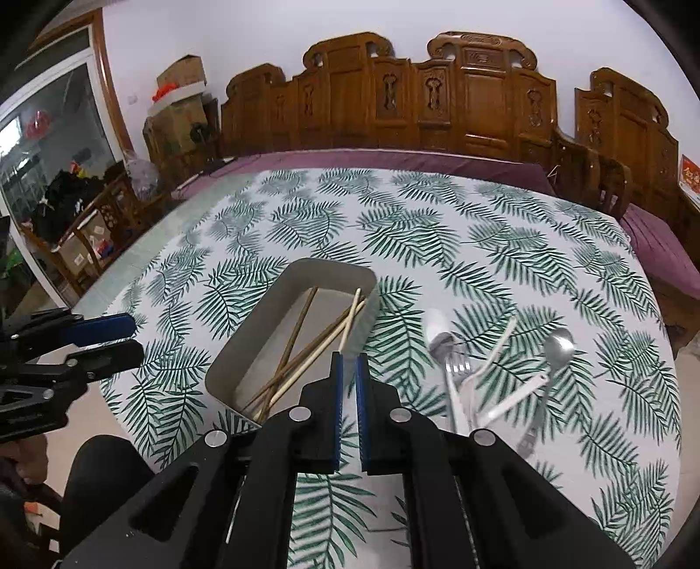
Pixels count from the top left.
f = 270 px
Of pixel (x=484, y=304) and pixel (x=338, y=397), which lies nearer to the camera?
Pixel (x=338, y=397).

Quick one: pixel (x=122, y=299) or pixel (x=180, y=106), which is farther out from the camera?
Pixel (x=180, y=106).

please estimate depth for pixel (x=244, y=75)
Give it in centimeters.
127.9 cm.

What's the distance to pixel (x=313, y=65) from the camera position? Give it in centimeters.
110.3 cm.

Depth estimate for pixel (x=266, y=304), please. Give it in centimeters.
31.7 cm.

